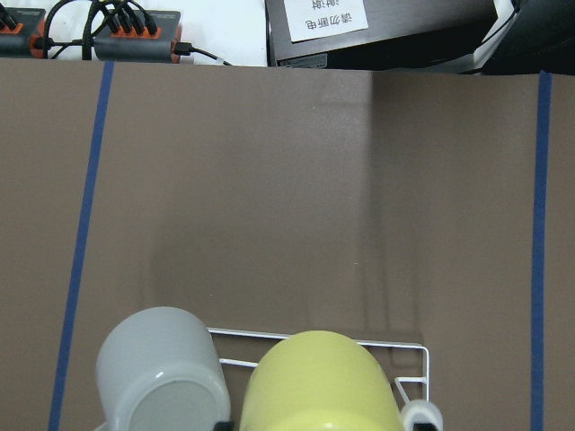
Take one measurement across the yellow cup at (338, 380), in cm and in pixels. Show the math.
Physical size ≈ 6.0 cm
Edge pixels: (250, 380), (387, 380)
Size in pixels = 387 - 250 = 137 px
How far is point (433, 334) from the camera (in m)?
0.344
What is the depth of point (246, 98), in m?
0.383
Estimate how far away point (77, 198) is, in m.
0.382
